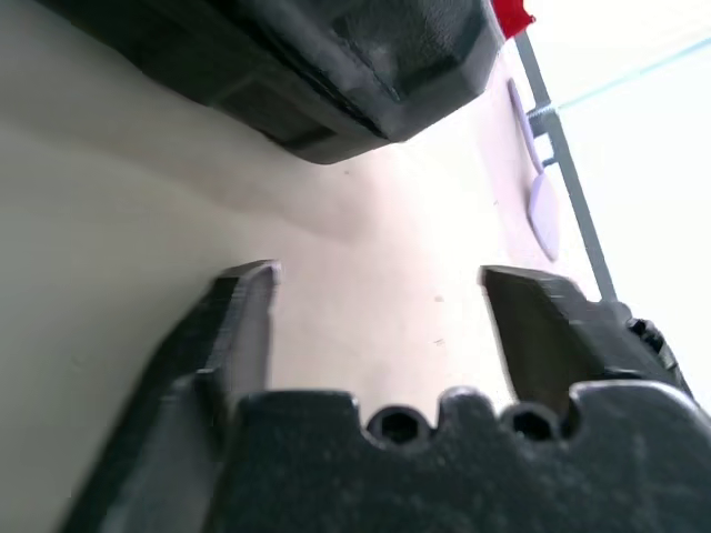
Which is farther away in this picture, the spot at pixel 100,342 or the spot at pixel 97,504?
the spot at pixel 100,342
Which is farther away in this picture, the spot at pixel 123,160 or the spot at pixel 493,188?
the spot at pixel 493,188
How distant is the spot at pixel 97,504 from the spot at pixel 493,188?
34.8cm
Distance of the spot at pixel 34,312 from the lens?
6.8cm
